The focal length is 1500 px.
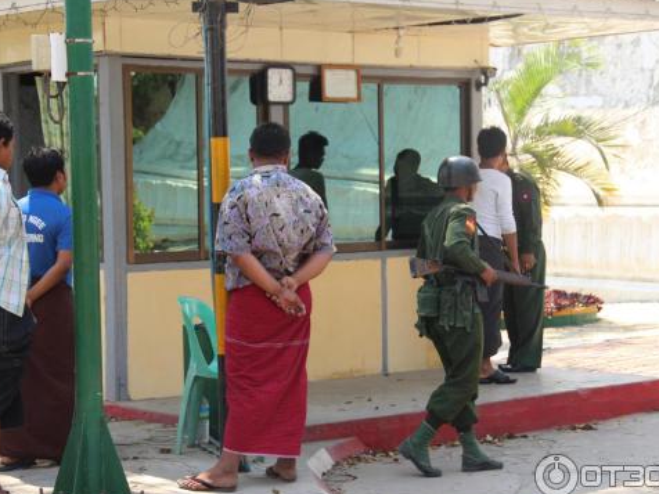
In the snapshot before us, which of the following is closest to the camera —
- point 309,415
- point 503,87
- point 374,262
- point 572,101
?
point 309,415

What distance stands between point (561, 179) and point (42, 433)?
17.3 metres

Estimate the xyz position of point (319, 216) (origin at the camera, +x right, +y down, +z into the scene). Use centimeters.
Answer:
(-5, -15, 744)

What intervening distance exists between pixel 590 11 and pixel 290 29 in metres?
2.14

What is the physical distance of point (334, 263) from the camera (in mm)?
11048

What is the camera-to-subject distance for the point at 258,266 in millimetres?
7211

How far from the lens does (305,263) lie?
7.43m

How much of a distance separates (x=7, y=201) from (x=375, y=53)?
16.2 feet

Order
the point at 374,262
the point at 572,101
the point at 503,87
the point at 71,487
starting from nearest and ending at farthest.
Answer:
the point at 71,487 → the point at 374,262 → the point at 503,87 → the point at 572,101

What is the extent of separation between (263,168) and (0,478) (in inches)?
82.9

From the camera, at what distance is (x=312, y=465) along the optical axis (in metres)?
8.32

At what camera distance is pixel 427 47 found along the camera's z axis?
38.0 feet

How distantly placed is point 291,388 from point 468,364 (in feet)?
4.06

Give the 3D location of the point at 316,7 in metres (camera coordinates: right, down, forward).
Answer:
(-0.08, -1.52, 9.48)

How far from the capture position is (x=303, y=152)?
10948mm

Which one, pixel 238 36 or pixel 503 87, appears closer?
pixel 238 36

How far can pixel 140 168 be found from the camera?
33.4ft

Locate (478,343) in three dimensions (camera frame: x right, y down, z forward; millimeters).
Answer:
(816, 531, 8233)

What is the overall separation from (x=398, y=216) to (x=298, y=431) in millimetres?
4381

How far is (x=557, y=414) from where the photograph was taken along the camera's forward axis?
1016 centimetres

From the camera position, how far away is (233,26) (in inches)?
407

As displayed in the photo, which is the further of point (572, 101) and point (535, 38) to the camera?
point (572, 101)

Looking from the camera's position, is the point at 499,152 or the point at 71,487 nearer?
the point at 71,487
